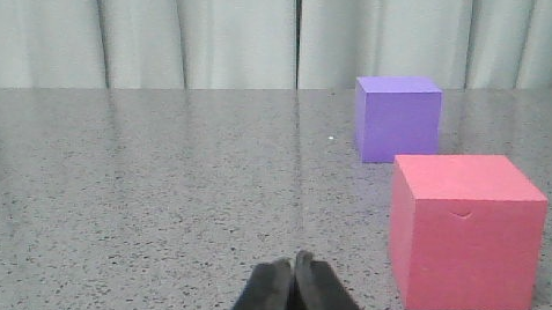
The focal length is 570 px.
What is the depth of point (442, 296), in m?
0.272
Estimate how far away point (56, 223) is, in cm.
37.0
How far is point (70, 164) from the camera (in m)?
0.471
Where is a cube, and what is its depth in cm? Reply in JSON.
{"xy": [466, 212], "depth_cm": 25.6}
